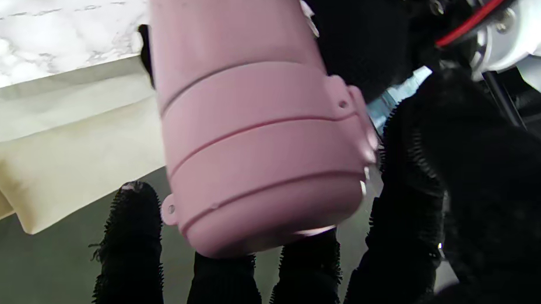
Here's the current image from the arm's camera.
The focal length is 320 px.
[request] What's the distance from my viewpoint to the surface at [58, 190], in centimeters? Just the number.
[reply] 53.1
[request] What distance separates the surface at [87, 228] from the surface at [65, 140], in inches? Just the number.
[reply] 6.1
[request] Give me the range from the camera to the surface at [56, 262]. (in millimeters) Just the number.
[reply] 499
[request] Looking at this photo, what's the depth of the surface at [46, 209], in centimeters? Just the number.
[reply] 51.2
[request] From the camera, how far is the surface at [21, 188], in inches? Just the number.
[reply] 19.6
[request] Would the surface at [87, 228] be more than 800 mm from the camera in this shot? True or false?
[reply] False
